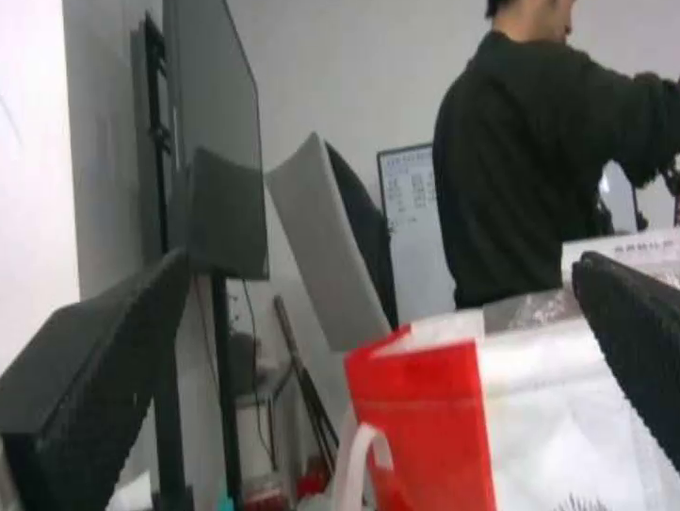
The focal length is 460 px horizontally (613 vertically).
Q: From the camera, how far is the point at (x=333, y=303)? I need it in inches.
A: 79.9 inches
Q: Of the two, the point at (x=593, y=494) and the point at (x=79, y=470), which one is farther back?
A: the point at (x=593, y=494)
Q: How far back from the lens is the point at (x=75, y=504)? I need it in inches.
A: 2.8 inches
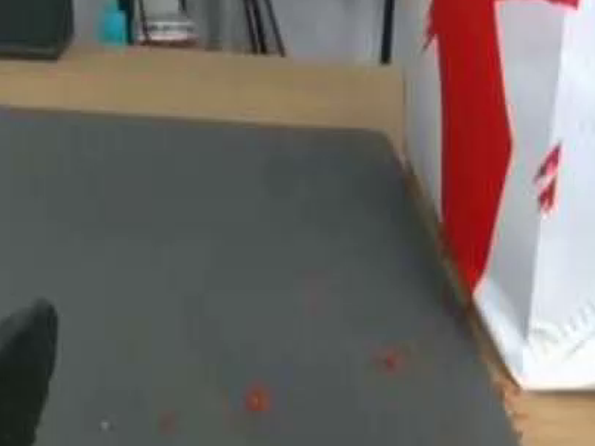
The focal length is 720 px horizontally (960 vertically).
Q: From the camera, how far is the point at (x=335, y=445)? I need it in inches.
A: 11.0 inches
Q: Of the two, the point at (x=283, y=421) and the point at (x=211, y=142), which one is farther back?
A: the point at (x=211, y=142)
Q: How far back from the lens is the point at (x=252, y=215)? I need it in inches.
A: 18.8 inches
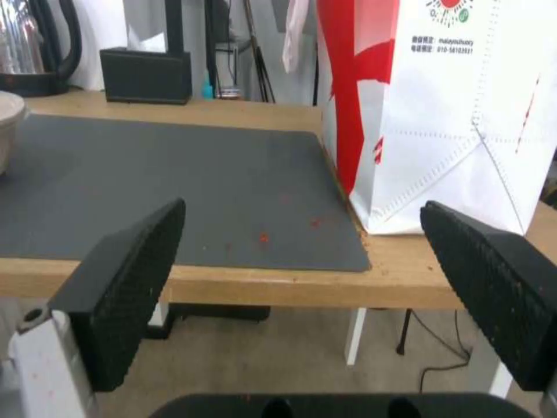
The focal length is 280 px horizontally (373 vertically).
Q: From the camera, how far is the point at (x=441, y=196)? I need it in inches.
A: 12.2 inches
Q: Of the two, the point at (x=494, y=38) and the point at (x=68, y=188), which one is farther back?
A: the point at (x=68, y=188)
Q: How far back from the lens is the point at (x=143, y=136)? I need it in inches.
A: 21.5 inches
